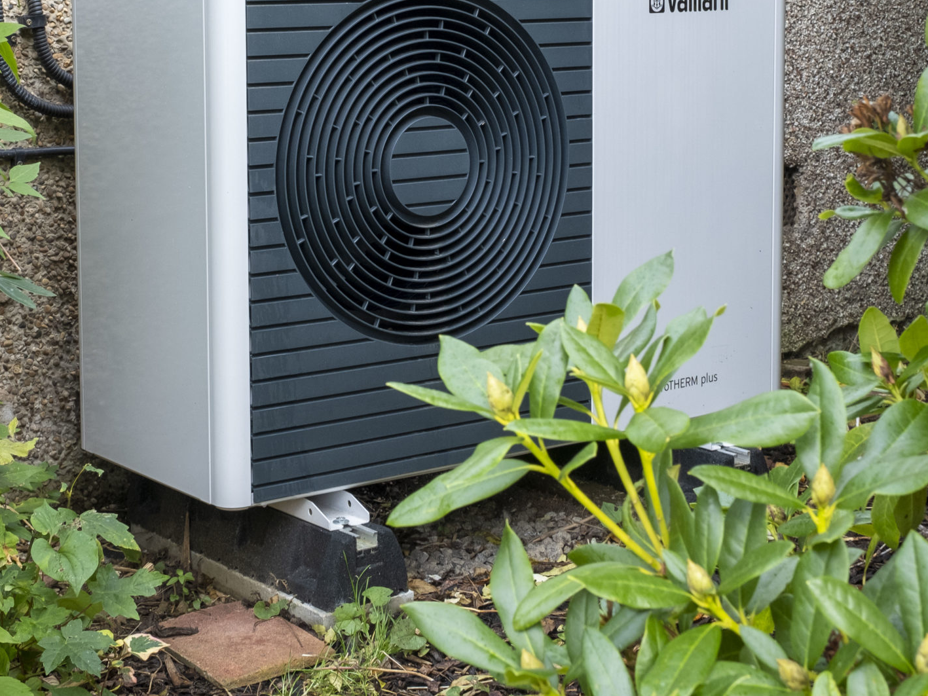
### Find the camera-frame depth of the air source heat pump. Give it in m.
2.38 m

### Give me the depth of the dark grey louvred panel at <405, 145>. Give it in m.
2.38 m

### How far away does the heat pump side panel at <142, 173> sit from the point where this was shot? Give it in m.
2.37 m

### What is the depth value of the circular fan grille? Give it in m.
2.37 m

